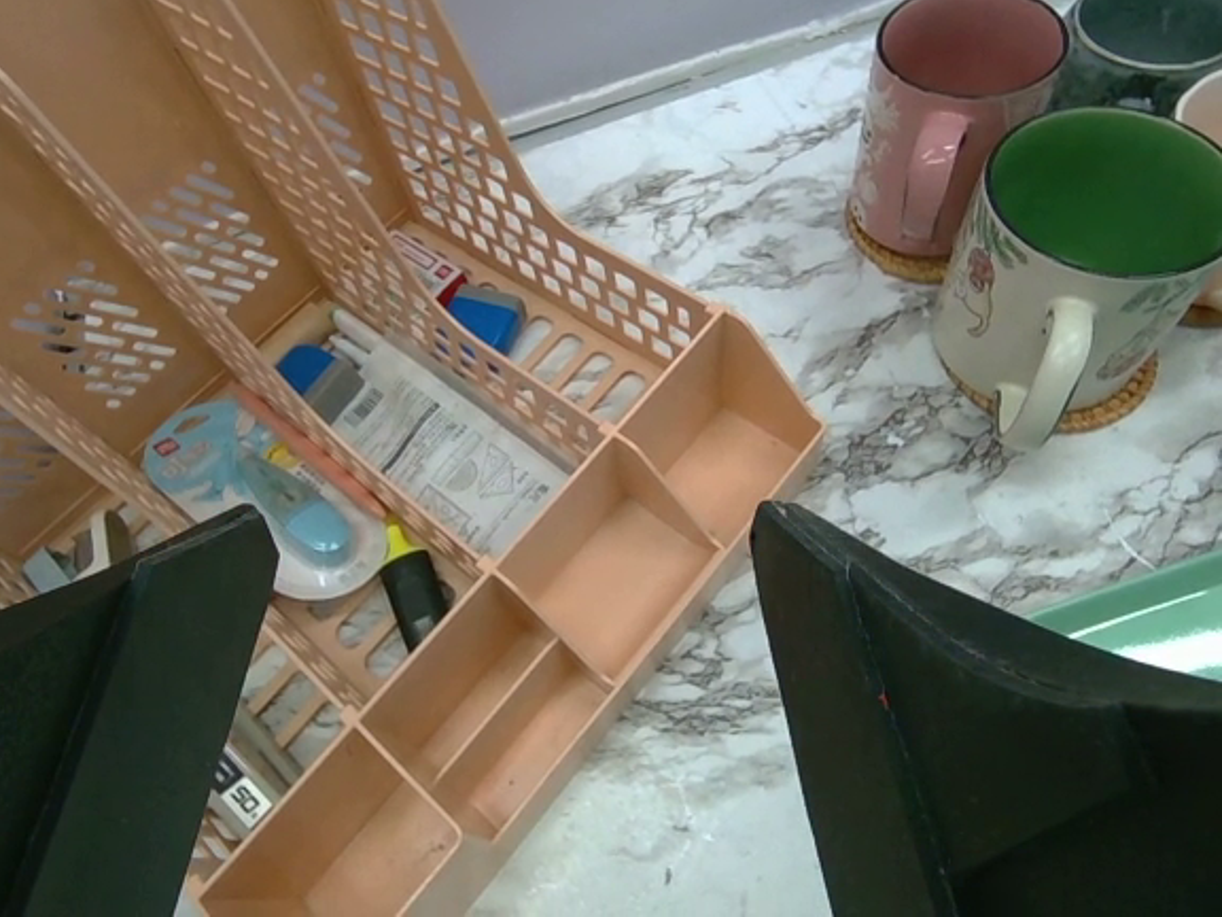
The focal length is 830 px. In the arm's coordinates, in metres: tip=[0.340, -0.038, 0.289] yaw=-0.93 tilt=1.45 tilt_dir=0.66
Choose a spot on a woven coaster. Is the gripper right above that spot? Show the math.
Woven coaster: pixel (1125, 402)
Where the gripper would land: (637, 784)
Error right in the image ≈ 0.262 m
Error up in the image ≈ 0.166 m
Image right, in the arm's axes = (cos(yaw), sin(yaw)) = (cos(-0.93), sin(-0.93)) = (0.598, -0.802)
Image up, in the arm's axes = (-sin(yaw), cos(yaw)) = (0.802, 0.598)
Move = error right × image right + error up × image up = 0.262 × (0.598, -0.802) + 0.166 × (0.802, 0.598) = (0.290, -0.111) m
New position = tip + move = (0.340, -0.038) + (0.290, -0.111) = (0.630, -0.149) m
Length of the move = √(0.290² + (-0.111)²) = 0.311 m
Lined up (within 0.02 m)? 0.311 ≥ 0.02, so no
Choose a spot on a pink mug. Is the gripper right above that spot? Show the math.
Pink mug: pixel (970, 56)
Where the gripper would land: (637, 784)
Error right in the image ≈ 0.206 m
Error up in the image ≈ 0.323 m
Image right, in the arm's axes = (cos(yaw), sin(yaw)) = (cos(-0.93), sin(-0.93)) = (0.598, -0.802)
Image up, in the arm's axes = (-sin(yaw), cos(yaw)) = (0.802, 0.598)
Move = error right × image right + error up × image up = 0.206 × (0.598, -0.802) + 0.323 × (0.802, 0.598) = (0.382, 0.028) m
New position = tip + move = (0.340, -0.038) + (0.382, 0.028) = (0.722, -0.010) m
Length of the move = √(0.382² + 0.028²) = 0.383 m
Lined up (within 0.02 m)? 0.383 ≥ 0.02, so no
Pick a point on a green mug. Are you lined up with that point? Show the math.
Green mug: pixel (1044, 310)
Where the gripper would land: (637, 784)
Error right in the image ≈ 0.199 m
Error up in the image ≈ 0.168 m
Image right, in the arm's axes = (cos(yaw), sin(yaw)) = (cos(-0.93), sin(-0.93)) = (0.598, -0.802)
Image up, in the arm's axes = (-sin(yaw), cos(yaw)) = (0.802, 0.598)
Move = error right × image right + error up × image up = 0.199 × (0.598, -0.802) + 0.168 × (0.802, 0.598) = (0.254, -0.059) m
New position = tip + move = (0.340, -0.038) + (0.254, -0.059) = (0.594, -0.097) m
Length of the move = √(0.254² + (-0.059)²) = 0.261 m
Lined up (within 0.02 m)? 0.261 ≥ 0.02, so no
